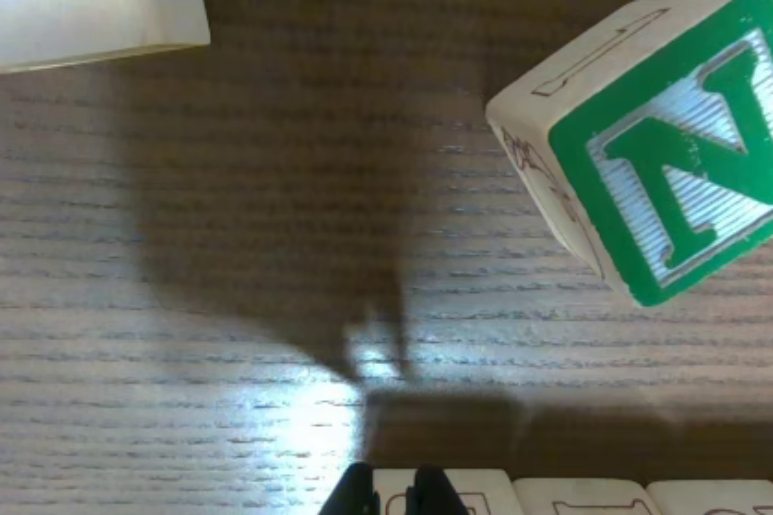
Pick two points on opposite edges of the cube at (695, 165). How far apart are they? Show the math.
Actual size ≈ 3.8 cm
Edges: (606, 21), (748, 250)
Apparent size = sqrt((748 - 606)^2 + (250 - 21)^2) = 269 px
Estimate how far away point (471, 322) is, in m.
0.11
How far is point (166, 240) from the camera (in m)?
0.10
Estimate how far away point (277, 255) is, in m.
0.10
